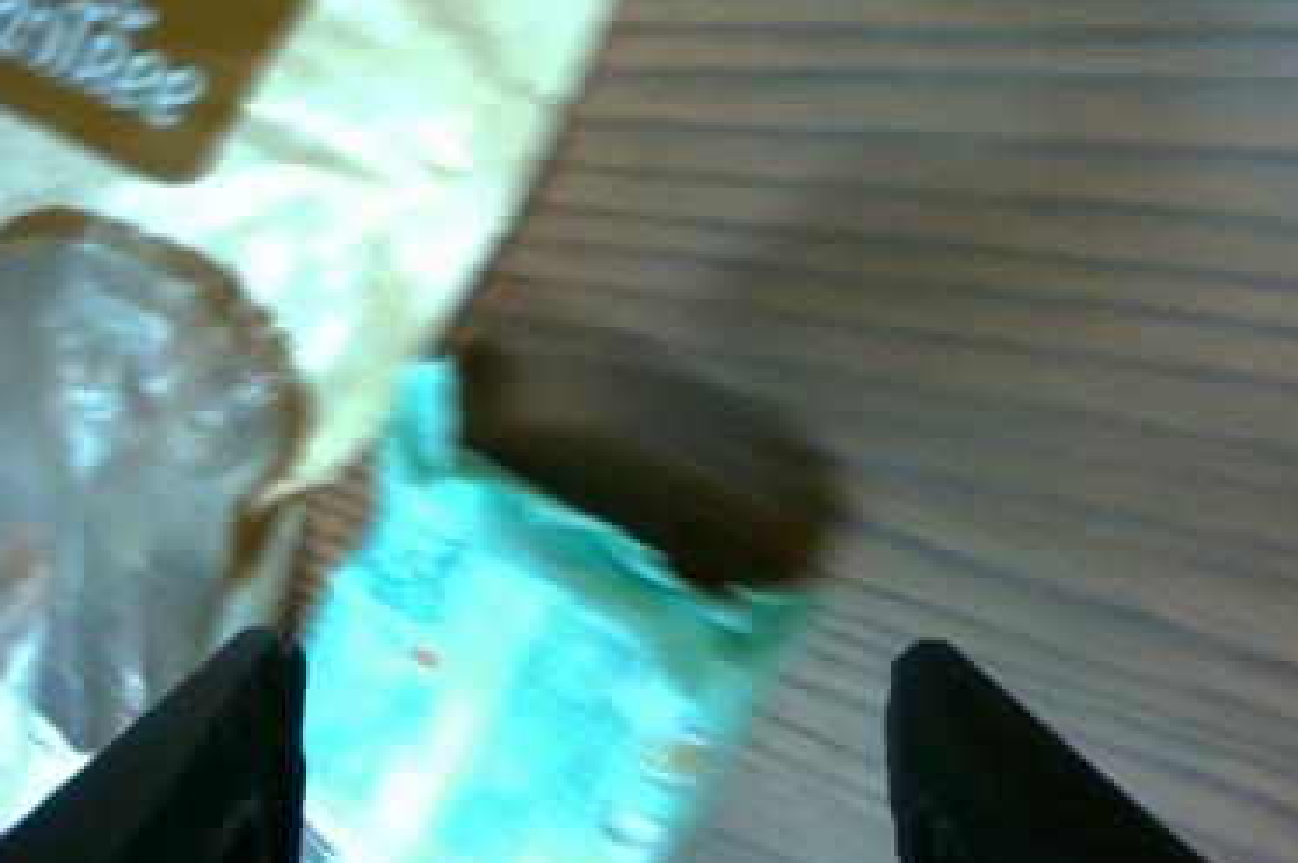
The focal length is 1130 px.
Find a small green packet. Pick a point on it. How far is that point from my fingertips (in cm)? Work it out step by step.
Where the fingertips would meet: pixel (627, 694), depth ≈ 9.5 cm
Small green packet: pixel (537, 680), depth ≈ 17.6 cm
Ahead = object depth - fingertip depth = 17.6 - 9.5 = 8.1 cm
Right of the fingertips ≈ -1.4 cm
Down from the fingertips ≈ 2.8 cm
Total distance = √(ahead² + right² + down²) = √(8.1² + (-1.4)² + 2.8²) = 8.7 cm
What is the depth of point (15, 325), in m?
0.187
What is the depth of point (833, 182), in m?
0.171
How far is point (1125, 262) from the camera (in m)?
0.158
